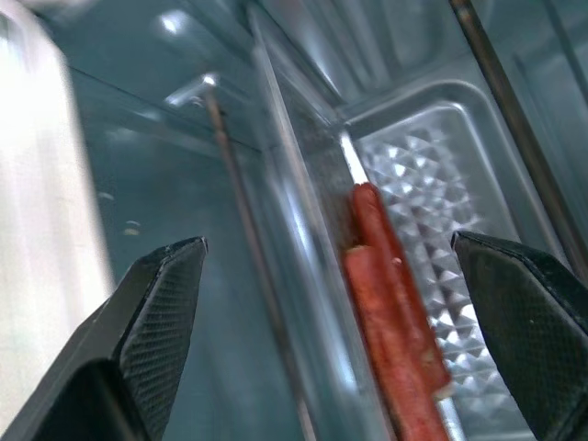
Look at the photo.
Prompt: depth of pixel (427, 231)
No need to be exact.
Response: 0.32 m

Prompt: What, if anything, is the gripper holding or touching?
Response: The gripper does not appear to be holding anything.

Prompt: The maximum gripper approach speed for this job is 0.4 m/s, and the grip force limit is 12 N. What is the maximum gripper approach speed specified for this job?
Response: The maximum gripper approach speed is 0.4 m/s.

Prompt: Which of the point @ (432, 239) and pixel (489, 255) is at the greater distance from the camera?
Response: the point @ (432, 239)

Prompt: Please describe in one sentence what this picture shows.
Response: The picture shows a close view, between two dark gripper fingers, of reddish-brown, sausage-like items in a metal container with a textured bottom, beside an empty metal compartment.

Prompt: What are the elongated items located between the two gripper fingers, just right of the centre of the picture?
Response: Reddish-brown, sausage-like items

